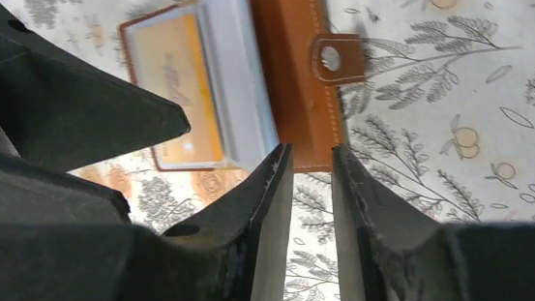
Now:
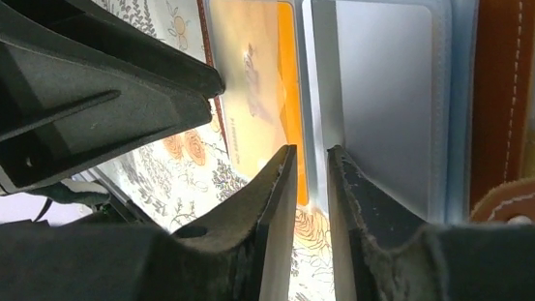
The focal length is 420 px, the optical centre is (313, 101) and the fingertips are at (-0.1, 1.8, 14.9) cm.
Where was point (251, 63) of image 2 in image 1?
[169, 66]
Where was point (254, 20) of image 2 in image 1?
[168, 35]
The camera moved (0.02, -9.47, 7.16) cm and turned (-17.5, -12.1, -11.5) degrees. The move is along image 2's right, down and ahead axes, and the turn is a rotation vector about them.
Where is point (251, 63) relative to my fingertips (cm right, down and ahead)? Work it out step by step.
Same point in image 1: (169, 66)
Lens distortion: small
Corrected for the turn = (169, 66) rotated by (17.5, 12.1, 11.5) degrees = (278, -87)
Disparity in y = -87 − 63 = -150 px
Pixels from centre = -87 − 101 = -188 px
Depth = (focal length × move down − pixels from centre × move ahead) ÷ disparity = (420 × (-9.47) − (-188) × 7.16) ÷ (-150) = (-3977.4 − (-1346.08)) ÷ (-150) = -2631.32 ÷ (-150) = 17.5 cm
Right of the camera = (x − centre x) × depth ÷ focal length = (251 − 313) × 17.5 ÷ 420 = -2.6 cm
Down from the camera = (y − centre y) × depth ÷ focal length = (63 − 101) × 17.5 ÷ 420 = -1.6 cm
From the fingertips = (right, down, depth) − fingertips = (-2.6, -1.6, 17.5) − (-0.1, 1.8, 14.9) = (-2.5, -3.4, 2.6) cm
Between the fingers? no
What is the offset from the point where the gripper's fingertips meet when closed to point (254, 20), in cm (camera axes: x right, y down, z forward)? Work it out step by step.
Same point in image 1: (168, 35)
Lens distortion: small
Corrected for the turn = (168, 35) rotated by (17.5, 12.1, 11.5) degrees = (282, -122)
Disparity in y = -122 − 20 = -142 px
Pixels from centre = -122 − 101 = -223 px
Depth = (focal length × move down − pixels from centre × move ahead) ÷ disparity = (420 × (-9.47) − (-223) × 7.16) ÷ (-142) = (-3977.4 − (-1596.68)) ÷ (-142) = -2380.72 ÷ (-142) = 16.8 cm
Right of the camera = (x − centre x) × depth ÷ focal length = (254 − 313) × 16.8 ÷ 420 = -2.4 cm
Down from the camera = (y − centre y) × depth ÷ focal length = (20 − 101) × 16.8 ÷ 420 = -3.2 cm
From the fingertips = (right, down, depth) − fingertips = (-2.4, -3.2, 16.8) − (-0.1, 1.8, 14.9) = (-2.3, -5.0, 1.9) cm
Between the fingers? no
